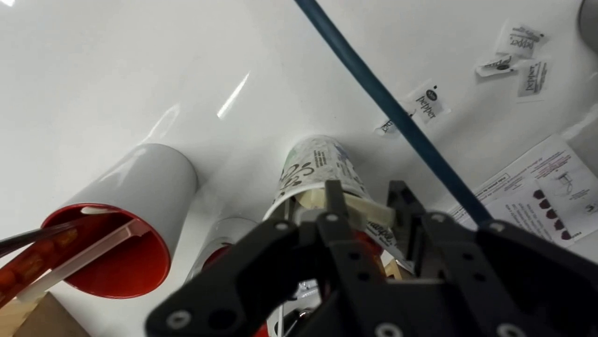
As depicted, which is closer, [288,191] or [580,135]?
[288,191]

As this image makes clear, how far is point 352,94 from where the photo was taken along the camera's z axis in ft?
0.999

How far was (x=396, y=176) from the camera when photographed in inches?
13.63

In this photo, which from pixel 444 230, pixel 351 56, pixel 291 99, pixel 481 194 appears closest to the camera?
pixel 444 230

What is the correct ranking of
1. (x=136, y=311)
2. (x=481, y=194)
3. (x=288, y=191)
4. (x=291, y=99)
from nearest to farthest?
(x=288, y=191) < (x=291, y=99) < (x=481, y=194) < (x=136, y=311)

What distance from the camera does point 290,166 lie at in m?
0.278

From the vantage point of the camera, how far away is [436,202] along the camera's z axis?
0.362m

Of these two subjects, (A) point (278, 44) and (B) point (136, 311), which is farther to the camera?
(B) point (136, 311)

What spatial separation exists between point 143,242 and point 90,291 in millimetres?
53

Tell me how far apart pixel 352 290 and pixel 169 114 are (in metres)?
0.275

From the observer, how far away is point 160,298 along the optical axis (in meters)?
0.429

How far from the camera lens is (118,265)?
0.280 meters

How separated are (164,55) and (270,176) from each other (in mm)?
143

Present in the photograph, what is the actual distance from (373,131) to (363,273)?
0.245m

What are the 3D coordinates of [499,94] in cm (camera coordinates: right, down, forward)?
(17.7, -6.7, 30.6)

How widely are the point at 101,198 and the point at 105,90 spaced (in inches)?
4.73

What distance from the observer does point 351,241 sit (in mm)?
105

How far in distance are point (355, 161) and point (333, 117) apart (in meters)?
0.051

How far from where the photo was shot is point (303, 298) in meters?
0.431

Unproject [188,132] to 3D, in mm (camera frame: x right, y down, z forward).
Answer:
(-105, -34, 320)

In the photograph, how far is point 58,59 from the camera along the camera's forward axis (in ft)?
0.939

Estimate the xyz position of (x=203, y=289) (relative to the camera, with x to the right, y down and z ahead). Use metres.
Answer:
(-0.026, 0.032, 0.090)

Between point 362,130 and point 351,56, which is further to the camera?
point 362,130
